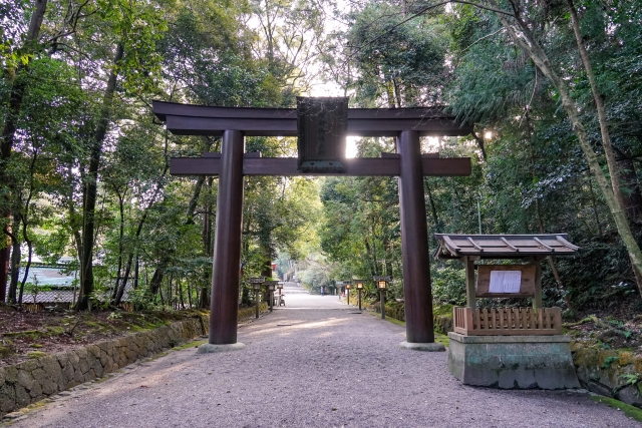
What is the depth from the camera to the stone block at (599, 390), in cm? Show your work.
Opposite edges: (585, 383), (612, 394)
Real span parallel to the image plane ≈ 33.4 cm
Span in pixels = √((612 − 585)² + (394 − 383)²) = 29 px
Focal length ≈ 360 px
Depth = focal length × real span / span in pixels = 360 × 33.4 / 29 = 414.6 cm
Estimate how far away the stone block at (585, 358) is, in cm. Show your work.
Opposite edges: (572, 356), (598, 356)
Real span parallel to the image plane ≈ 32.0 cm
Span in pixels = 598 − 572 = 26 px
Depth = focal length × real span / span in pixels = 360 × 32.0 / 26 = 443.1 cm
